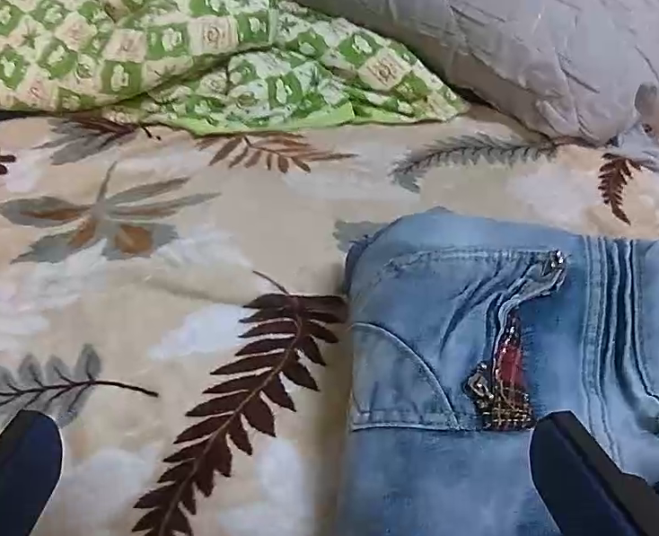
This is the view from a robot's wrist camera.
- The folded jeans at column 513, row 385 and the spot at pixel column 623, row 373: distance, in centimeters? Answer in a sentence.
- The straight-line distance between the folded jeans at column 513, row 385 and the spot at pixel column 623, row 373 is 7.6 cm.
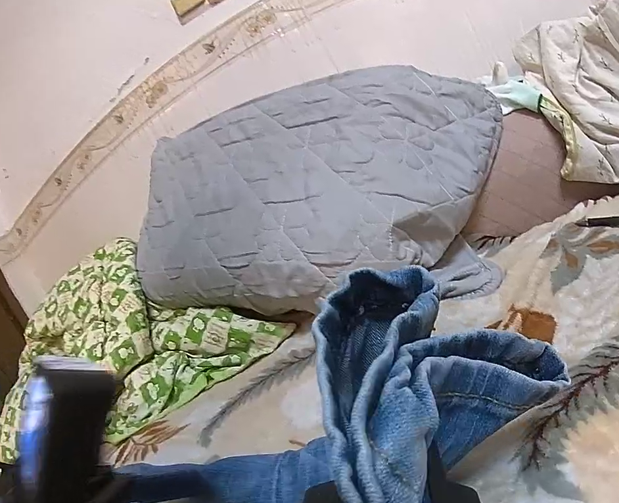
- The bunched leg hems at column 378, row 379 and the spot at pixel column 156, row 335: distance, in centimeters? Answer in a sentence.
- The straight-line distance between the bunched leg hems at column 378, row 379 and the spot at pixel column 156, row 335 is 58.7 cm.
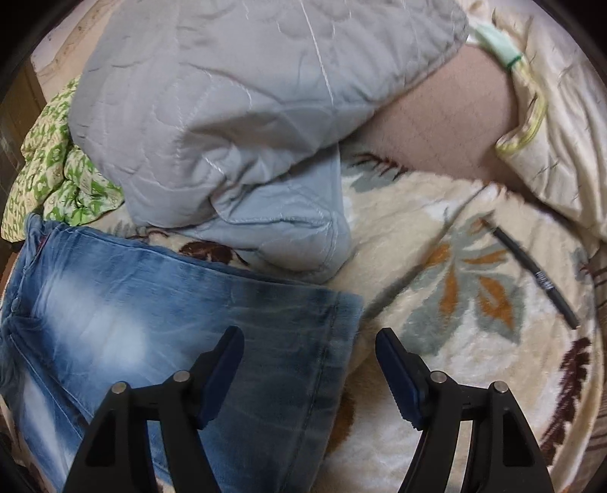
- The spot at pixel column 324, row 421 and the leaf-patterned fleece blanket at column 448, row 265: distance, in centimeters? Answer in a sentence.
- The straight-line distance between the spot at pixel column 324, row 421 and the leaf-patterned fleece blanket at column 448, row 265 is 13.6 cm.
